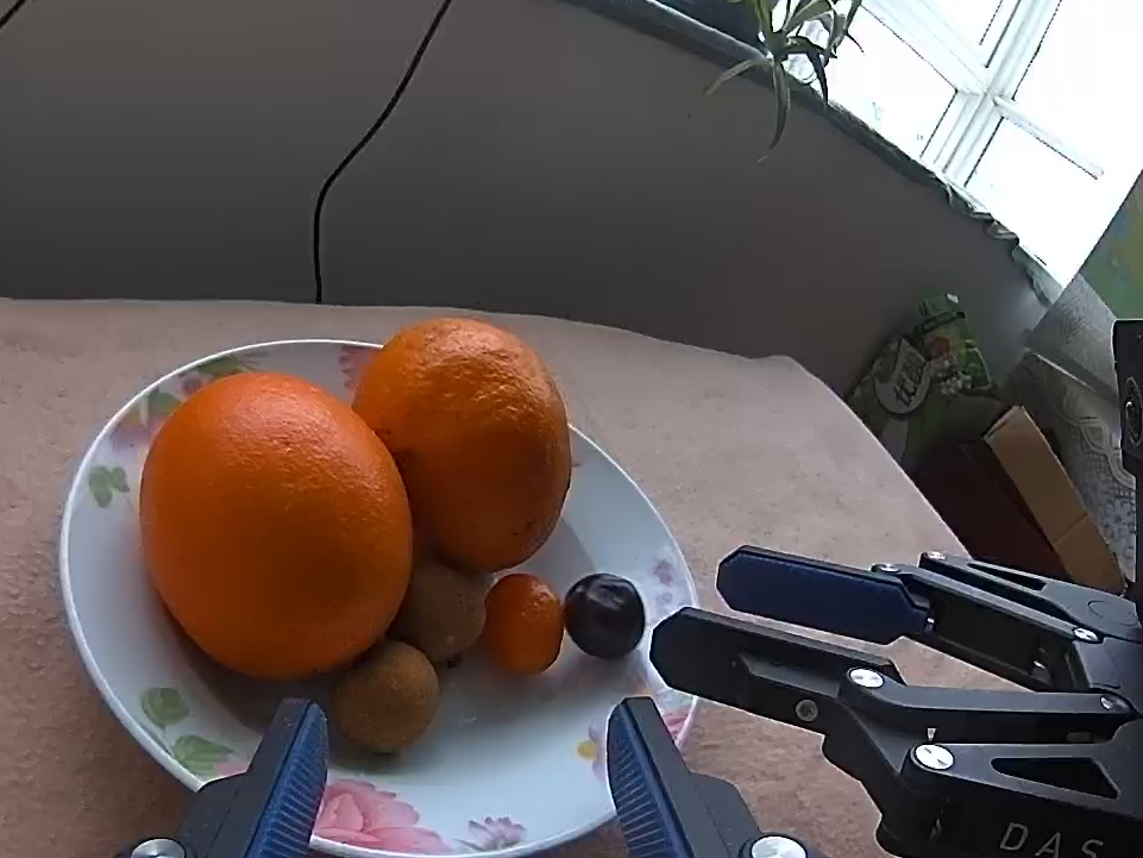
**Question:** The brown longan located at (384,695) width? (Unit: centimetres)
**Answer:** 2.7 centimetres

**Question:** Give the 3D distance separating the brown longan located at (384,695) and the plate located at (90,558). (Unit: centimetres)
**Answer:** 7.8 centimetres

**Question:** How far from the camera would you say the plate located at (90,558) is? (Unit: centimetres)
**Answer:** 15.8 centimetres

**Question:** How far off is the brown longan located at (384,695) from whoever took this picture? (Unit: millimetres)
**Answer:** 167 millimetres

